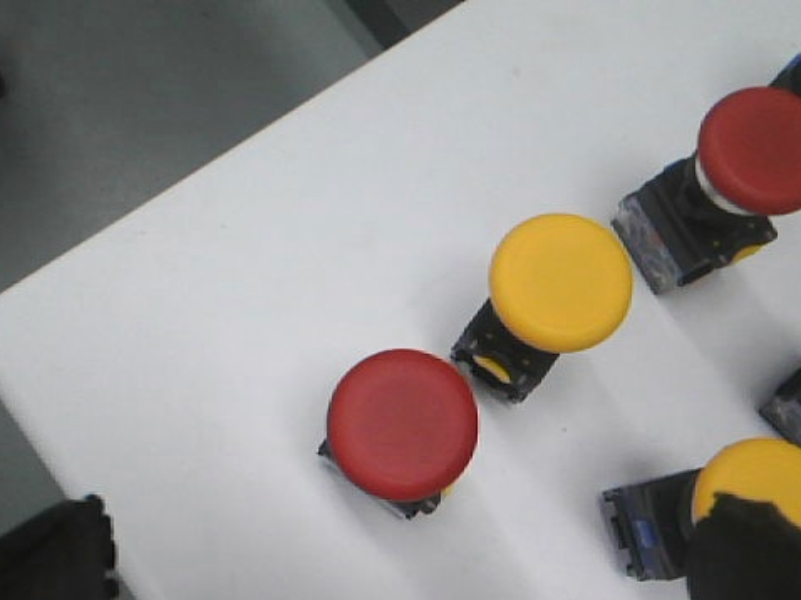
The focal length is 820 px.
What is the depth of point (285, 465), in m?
0.273
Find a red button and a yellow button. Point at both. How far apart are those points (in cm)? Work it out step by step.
Red button: pixel (403, 419), depth ≈ 20.3 cm
Yellow button: pixel (560, 277), depth ≈ 21.5 cm
Difference across the image ≈ 5.5 cm
Depth difference = 21.5 - 20.3 = 1.2 cm
Distance = sqrt(difference across the image^2 + depth difference^2) = sqrt(5.5^2 + 1.2^2) = 5.6 cm
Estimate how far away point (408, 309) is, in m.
0.288
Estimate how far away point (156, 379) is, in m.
0.275
